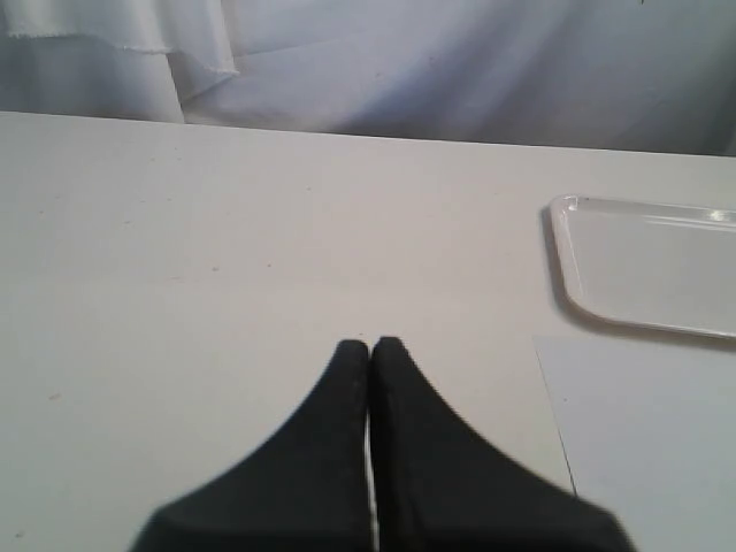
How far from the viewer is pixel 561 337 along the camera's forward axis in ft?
1.306

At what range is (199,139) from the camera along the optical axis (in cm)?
67.6

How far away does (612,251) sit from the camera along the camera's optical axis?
49.5cm

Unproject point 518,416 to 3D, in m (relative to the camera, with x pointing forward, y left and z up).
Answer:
(0.340, -0.091, -0.099)

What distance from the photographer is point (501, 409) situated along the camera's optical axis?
344 mm

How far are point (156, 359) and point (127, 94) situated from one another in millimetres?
572

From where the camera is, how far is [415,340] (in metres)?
0.392

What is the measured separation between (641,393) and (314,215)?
306 millimetres

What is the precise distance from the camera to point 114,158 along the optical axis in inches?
24.77

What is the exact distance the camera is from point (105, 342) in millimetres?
387

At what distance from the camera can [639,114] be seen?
856 millimetres

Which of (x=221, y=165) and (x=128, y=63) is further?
(x=128, y=63)

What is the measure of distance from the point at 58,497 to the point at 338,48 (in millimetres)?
678

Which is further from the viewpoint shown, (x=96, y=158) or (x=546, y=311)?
(x=96, y=158)

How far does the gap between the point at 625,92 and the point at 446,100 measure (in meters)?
0.260

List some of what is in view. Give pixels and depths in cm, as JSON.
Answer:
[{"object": "tray", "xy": [564, 259], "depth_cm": 47.5}, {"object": "paper", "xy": [649, 437], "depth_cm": 33.0}]

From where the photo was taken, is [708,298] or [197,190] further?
[197,190]

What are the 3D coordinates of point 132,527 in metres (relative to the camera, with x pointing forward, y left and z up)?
(0.280, 0.114, -0.136)
